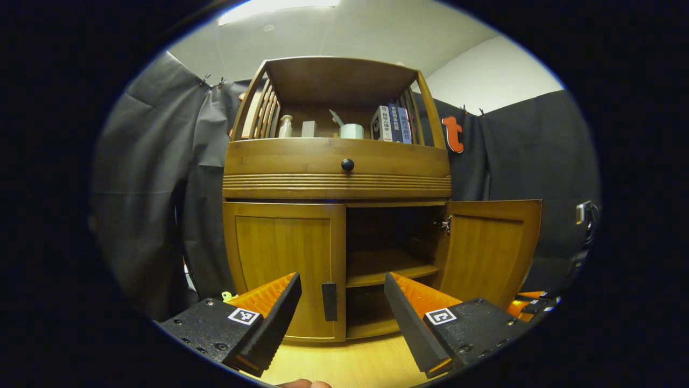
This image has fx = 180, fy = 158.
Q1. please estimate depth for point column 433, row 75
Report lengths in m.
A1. roughly 1.226 m

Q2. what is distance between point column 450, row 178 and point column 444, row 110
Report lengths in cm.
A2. roughly 82.6 cm

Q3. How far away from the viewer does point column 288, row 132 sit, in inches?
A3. roughly 22.7 in

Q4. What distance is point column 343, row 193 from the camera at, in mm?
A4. roughly 334 mm

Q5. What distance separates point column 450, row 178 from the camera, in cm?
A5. roughly 37.1 cm

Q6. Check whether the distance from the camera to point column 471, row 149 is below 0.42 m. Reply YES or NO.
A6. NO

